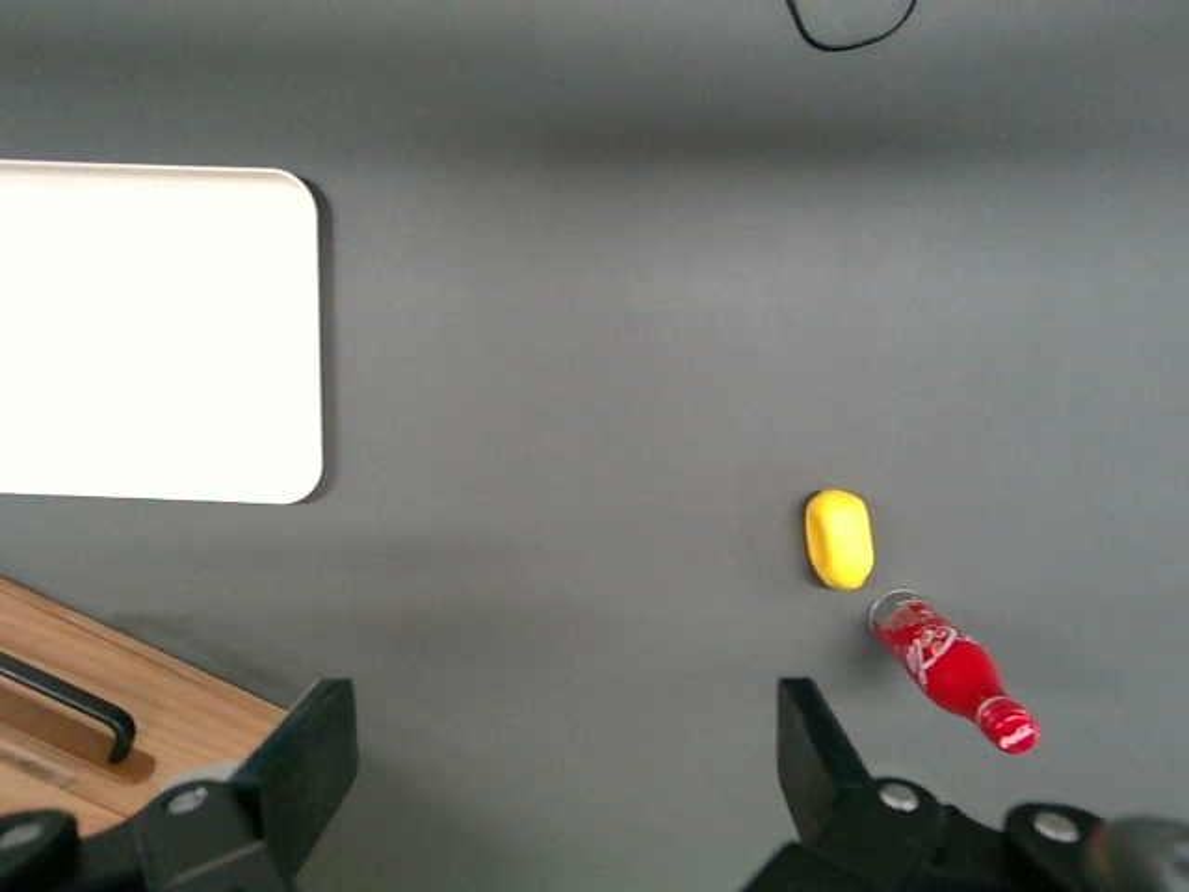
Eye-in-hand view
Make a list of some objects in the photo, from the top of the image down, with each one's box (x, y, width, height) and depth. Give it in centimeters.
white rectangular tray: [0, 162, 321, 342]; 56.7 cm
yellow oval object: [804, 489, 71, 102]; 55.0 cm
red Coca-Cola bottle: [869, 589, 170, 165]; 48.9 cm

